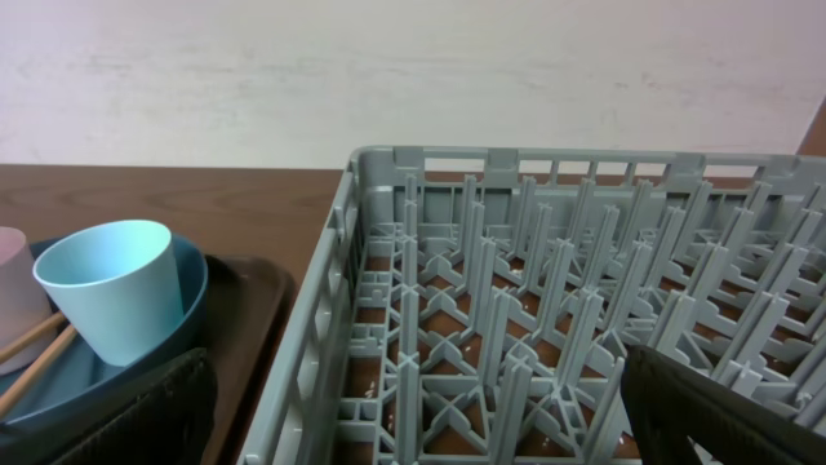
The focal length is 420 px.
[request] hey which is nearer the gripper tips, the pink cup at <23, 302> or the light blue cup at <98, 299>?
[reply] the light blue cup
[request] how far till the fingertips are even with the blue plate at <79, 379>
[reply] about 143 millimeters
